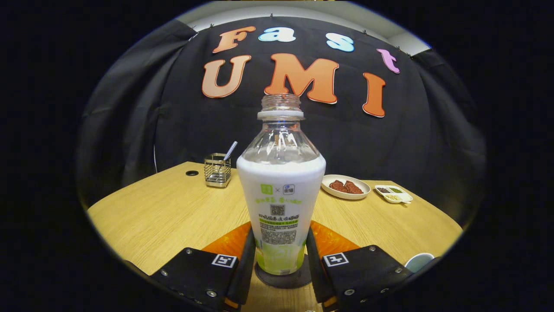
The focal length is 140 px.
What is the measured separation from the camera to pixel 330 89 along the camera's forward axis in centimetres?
57.1

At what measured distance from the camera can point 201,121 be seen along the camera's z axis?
2.022 ft

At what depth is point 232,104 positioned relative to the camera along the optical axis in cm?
58.9

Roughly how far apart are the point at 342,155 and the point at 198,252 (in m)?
0.697

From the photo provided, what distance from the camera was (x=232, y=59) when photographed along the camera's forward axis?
52.3cm

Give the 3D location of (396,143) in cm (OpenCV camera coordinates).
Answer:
(70.7, -12.9, 65.1)

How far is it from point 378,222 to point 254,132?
60.3 cm

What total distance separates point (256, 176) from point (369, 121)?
76.7 cm

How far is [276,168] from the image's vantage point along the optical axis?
74mm

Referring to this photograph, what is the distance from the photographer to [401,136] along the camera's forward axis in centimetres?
64.1

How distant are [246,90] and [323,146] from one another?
1.549ft

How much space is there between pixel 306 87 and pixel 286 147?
62.8 cm

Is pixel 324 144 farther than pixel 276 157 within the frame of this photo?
Yes

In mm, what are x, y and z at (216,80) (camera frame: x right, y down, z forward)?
(-332, -474, 557)

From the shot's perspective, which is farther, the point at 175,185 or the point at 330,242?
the point at 175,185

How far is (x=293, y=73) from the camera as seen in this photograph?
1.798 feet

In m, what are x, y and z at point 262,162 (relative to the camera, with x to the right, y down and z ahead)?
(-0.010, 0.000, 0.077)

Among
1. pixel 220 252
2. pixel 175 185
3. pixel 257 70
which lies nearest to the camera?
pixel 220 252

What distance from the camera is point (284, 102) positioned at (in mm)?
82

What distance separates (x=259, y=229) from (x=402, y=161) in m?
1.007

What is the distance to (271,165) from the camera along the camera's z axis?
75 millimetres

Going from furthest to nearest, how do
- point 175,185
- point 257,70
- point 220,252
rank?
point 257,70 > point 175,185 > point 220,252

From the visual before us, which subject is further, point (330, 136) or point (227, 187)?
point (330, 136)
